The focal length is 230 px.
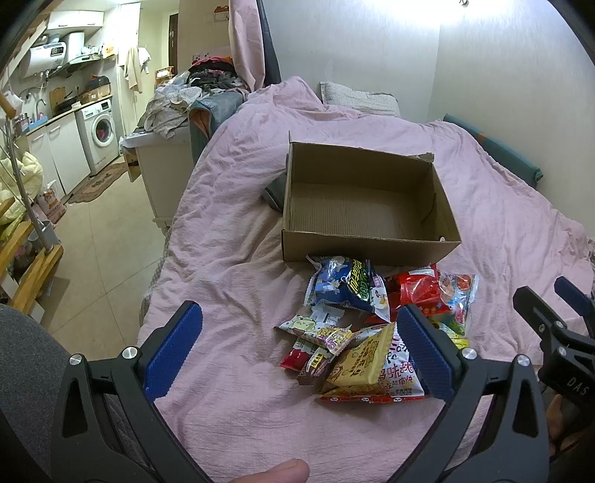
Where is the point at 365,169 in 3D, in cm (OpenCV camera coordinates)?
(12.6, -13.1, 40.7)

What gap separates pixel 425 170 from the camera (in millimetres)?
389

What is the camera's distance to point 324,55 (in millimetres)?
1261

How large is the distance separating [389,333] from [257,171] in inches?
18.80

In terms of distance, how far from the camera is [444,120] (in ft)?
4.116

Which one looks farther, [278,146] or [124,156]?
[124,156]

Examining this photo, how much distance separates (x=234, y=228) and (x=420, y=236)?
35.0 centimetres

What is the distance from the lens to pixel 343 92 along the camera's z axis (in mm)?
1380

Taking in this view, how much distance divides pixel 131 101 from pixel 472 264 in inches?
134.59

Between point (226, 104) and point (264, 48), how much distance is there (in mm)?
767

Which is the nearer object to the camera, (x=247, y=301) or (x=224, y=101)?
(x=247, y=301)

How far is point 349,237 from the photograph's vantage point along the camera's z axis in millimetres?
283

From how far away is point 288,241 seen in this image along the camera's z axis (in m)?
0.303

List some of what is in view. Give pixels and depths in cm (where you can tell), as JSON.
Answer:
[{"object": "blue bag", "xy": [343, 284], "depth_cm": 26.8}, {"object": "white cabinet", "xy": [160, 163], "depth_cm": 75.4}, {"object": "red bag", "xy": [418, 291], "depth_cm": 24.7}, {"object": "tiled floor", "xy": [100, 237]}, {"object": "washing machine", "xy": [98, 132]}, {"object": "open cardboard box", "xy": [366, 243], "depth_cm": 29.4}]

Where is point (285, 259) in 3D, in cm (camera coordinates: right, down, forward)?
(-2.2, 3.3, 35.5)

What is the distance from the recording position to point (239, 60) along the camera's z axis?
80.6 cm

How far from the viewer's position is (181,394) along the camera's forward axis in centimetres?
17.1
